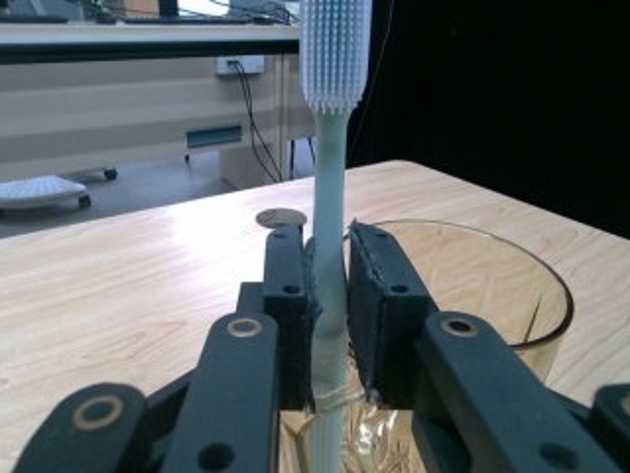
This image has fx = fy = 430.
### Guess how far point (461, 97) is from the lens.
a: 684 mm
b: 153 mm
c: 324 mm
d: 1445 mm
d

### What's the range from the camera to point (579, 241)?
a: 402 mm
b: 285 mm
a

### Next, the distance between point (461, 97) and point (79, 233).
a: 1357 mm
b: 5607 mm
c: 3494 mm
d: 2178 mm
a

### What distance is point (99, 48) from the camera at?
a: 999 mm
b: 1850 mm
a

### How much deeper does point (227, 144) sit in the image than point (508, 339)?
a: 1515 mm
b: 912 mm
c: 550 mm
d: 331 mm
a

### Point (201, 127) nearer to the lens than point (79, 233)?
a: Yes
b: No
b

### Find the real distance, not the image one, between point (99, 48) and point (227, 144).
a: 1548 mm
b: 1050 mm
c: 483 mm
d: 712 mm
d

